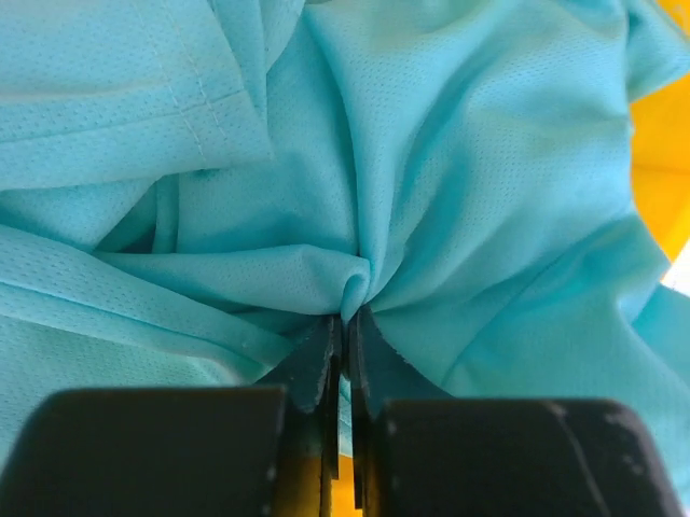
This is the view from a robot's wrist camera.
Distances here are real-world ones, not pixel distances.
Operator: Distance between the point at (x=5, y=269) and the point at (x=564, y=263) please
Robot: about 0.159 m
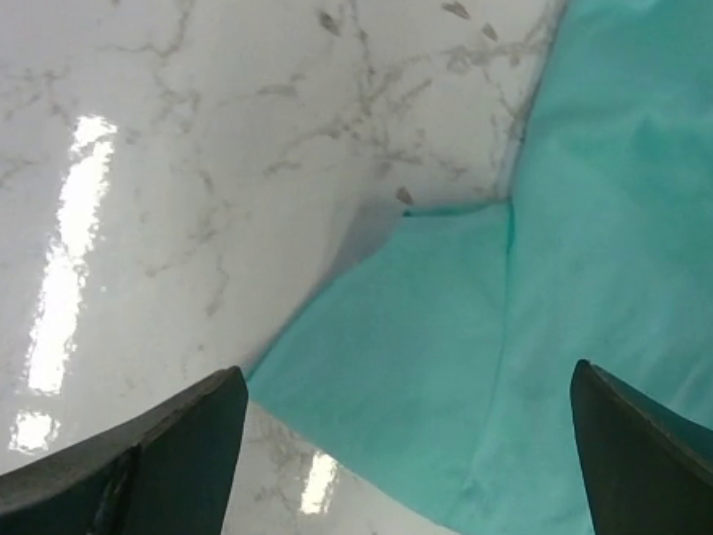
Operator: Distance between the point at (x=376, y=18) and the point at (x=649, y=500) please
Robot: about 0.254 m
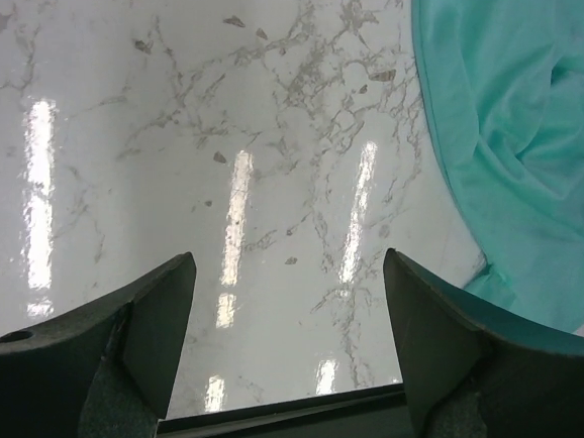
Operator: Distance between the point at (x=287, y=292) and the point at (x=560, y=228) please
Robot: about 0.351 m
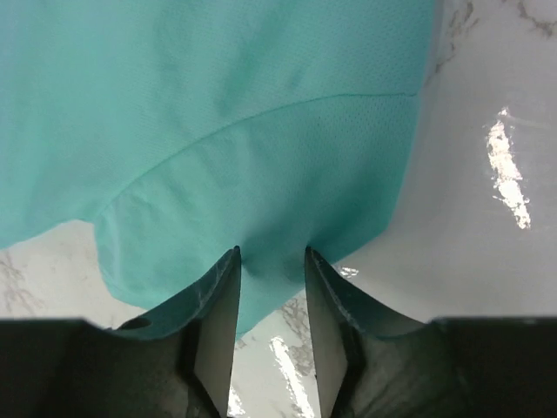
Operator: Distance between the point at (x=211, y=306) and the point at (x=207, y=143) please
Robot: about 0.086 m
